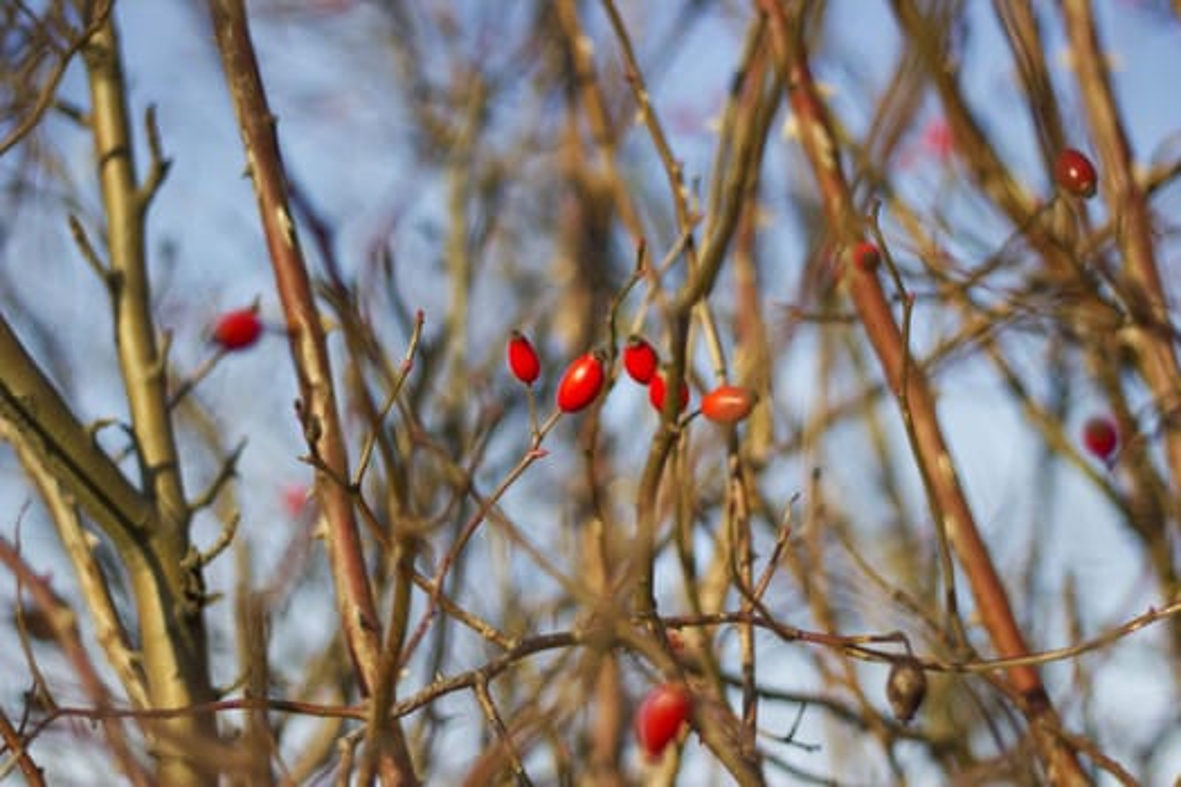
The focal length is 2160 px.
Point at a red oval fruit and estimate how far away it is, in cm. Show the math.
Position in the image: (662, 718)
Opposite edges: (644, 752), (678, 684)
Apparent span = √((678 − 644)² + (752 − 684)²) = 76 px
Actual span ≈ 1.8 cm
Depth = focal length × actual span / apparent span = 2160 × 1.8 / 76 = 51.2 cm
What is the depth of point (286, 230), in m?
0.607
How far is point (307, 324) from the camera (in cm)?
62.2
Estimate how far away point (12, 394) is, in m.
0.642
